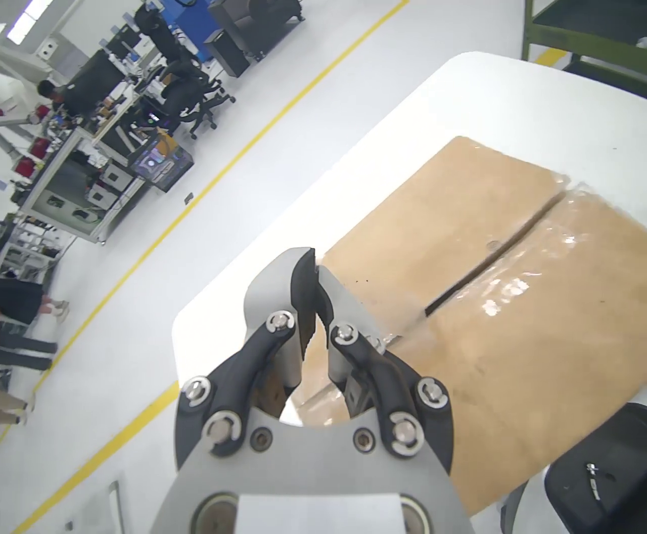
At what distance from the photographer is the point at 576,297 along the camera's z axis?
0.514 feet

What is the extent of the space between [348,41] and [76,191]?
10.866 feet

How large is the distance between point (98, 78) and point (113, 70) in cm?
21.6

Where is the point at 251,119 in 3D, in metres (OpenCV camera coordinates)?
(-0.611, -1.458, 2.292)

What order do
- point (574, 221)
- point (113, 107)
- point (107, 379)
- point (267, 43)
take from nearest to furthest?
1. point (574, 221)
2. point (107, 379)
3. point (113, 107)
4. point (267, 43)

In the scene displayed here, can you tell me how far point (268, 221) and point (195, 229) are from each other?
0.79 meters

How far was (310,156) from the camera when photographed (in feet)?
5.38

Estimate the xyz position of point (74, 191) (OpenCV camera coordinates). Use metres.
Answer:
(-2.782, -0.911, 2.604)

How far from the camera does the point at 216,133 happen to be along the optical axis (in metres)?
2.56

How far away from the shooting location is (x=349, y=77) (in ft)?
5.95

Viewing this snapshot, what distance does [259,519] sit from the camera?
49 mm

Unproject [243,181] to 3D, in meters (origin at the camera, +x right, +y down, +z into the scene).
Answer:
(-0.573, -0.708, 1.918)

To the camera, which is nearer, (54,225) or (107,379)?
(107,379)

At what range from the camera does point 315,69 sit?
212.1 centimetres

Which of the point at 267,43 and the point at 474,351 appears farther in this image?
the point at 267,43

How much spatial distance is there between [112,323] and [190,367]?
2.15m

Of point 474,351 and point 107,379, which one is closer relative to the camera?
point 474,351

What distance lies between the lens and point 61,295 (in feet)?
10.03

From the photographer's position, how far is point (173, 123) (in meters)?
3.08

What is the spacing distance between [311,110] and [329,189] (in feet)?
5.59

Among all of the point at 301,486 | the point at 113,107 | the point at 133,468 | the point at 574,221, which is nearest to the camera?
the point at 301,486

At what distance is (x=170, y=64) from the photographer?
2323 mm

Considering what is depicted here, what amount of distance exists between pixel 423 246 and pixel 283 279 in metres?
0.17
